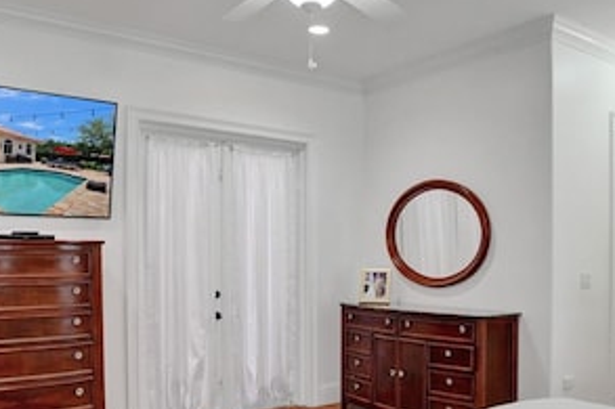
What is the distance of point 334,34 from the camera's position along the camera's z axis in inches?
179

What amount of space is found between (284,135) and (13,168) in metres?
2.00

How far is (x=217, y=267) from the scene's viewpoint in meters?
5.06

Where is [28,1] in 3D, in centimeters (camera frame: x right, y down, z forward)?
(-168, -123, 424)

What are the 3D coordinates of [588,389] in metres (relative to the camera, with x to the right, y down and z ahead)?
(2.00, 1.31, 4.09)

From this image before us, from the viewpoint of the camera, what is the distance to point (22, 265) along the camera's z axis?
384 cm

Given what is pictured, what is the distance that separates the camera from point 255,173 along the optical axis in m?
5.30

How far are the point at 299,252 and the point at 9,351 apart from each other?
7.72 feet

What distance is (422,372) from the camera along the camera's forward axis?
4.30 metres

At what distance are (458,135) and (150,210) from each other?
2.38m

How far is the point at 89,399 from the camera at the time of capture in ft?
12.9

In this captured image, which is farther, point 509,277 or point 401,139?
point 401,139

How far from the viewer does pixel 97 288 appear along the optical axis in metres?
4.03

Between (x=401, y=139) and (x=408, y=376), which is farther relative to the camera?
(x=401, y=139)

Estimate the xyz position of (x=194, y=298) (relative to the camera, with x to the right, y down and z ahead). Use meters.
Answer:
(-0.85, 0.75, 4.94)

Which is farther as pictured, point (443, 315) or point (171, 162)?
point (171, 162)

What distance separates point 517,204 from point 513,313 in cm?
77

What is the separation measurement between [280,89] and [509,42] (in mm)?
1923

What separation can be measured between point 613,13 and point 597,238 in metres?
1.50

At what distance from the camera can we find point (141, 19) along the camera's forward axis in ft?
14.6

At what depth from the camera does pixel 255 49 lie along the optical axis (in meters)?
4.94
